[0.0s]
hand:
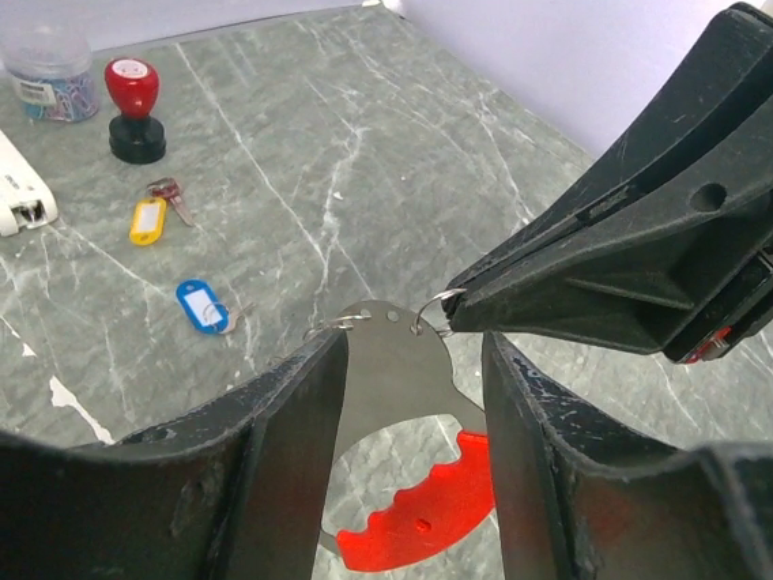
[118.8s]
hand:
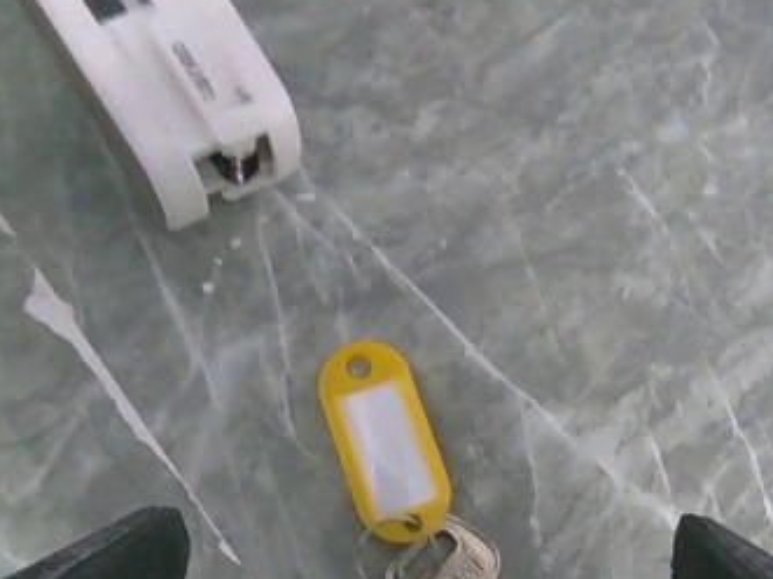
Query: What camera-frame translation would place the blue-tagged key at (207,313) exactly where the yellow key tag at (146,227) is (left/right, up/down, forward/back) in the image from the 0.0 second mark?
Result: 5.6 cm to the left / 6.1 cm up / 2.5 cm forward
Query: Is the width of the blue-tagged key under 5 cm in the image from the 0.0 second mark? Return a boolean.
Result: True
